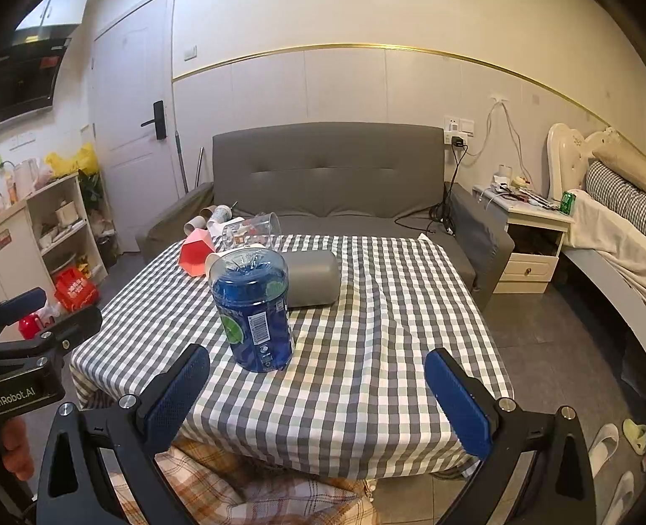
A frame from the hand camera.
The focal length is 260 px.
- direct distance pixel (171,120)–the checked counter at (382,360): 166.2 cm
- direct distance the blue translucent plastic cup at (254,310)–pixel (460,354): 22.2 cm
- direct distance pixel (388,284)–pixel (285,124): 112.9 cm
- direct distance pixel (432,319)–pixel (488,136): 128.9 cm
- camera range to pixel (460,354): 24.5 cm
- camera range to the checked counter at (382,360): 24.8 cm
